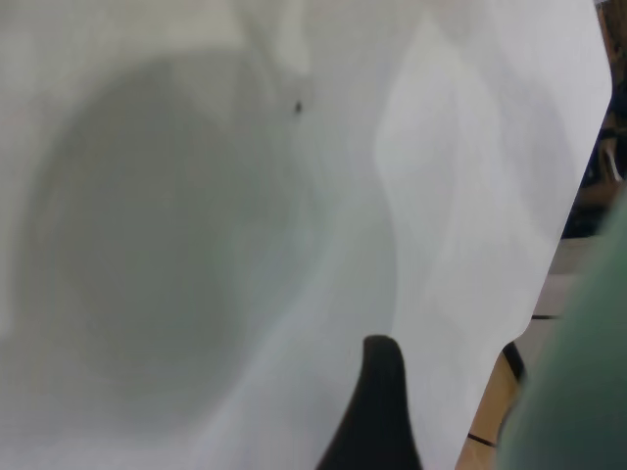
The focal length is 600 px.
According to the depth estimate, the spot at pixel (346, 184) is 30.3 centimeters from the camera.
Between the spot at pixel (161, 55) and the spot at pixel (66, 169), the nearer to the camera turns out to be the spot at pixel (66, 169).
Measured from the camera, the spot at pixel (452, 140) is 39.3 centimeters away.
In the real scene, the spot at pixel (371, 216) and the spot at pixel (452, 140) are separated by 10.9 centimeters, point to point.
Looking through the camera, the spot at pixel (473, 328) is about 40.3 centimeters away.
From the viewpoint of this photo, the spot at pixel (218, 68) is 24.2 centimeters away.
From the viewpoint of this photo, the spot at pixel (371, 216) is 31.8 centimeters away.
